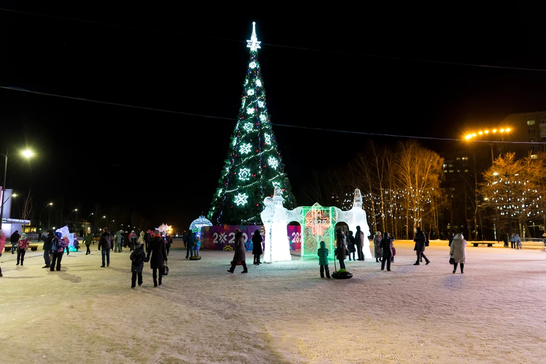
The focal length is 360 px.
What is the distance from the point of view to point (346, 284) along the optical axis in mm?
10875

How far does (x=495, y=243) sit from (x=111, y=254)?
36.2 metres

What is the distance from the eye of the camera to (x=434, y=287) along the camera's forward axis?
10.1 metres

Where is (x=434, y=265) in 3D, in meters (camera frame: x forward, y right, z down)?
(16.05, 7.20, 3.75)

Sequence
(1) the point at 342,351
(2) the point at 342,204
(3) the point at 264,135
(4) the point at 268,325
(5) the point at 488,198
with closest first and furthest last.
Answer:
(1) the point at 342,351, (4) the point at 268,325, (3) the point at 264,135, (5) the point at 488,198, (2) the point at 342,204

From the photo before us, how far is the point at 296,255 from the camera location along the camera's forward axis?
23.5m

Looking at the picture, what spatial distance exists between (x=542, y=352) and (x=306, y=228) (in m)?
14.6

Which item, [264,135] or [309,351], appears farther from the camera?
[264,135]

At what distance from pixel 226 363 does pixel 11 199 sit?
6787cm

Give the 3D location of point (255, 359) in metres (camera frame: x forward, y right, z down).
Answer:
(4.59, -0.22, 2.27)

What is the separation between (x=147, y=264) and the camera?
57.3ft

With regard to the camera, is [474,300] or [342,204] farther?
[342,204]

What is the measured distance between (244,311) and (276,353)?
2.50 metres

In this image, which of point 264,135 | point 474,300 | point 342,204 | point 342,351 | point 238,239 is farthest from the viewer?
point 342,204

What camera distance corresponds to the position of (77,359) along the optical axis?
181 inches

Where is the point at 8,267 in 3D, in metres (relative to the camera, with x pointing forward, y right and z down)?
(16.09, -11.86, 3.83)

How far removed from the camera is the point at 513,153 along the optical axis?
37.8m

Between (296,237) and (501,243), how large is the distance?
80.7 feet

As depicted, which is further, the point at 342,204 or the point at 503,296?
the point at 342,204

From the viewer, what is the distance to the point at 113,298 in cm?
862

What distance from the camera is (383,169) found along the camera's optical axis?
139ft

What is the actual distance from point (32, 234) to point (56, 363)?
71.4 meters

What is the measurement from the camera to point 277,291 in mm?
9602
